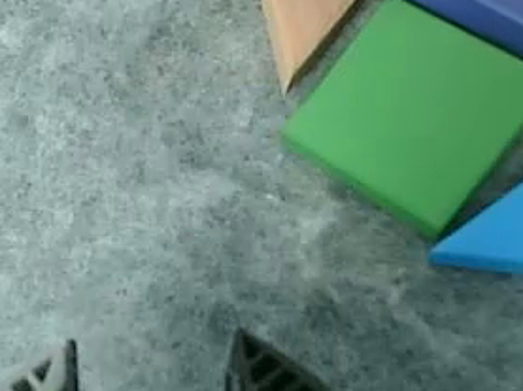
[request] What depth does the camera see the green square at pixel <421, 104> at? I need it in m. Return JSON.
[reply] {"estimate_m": 0.148}
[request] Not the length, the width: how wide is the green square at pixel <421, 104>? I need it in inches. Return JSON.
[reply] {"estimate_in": 1.2}
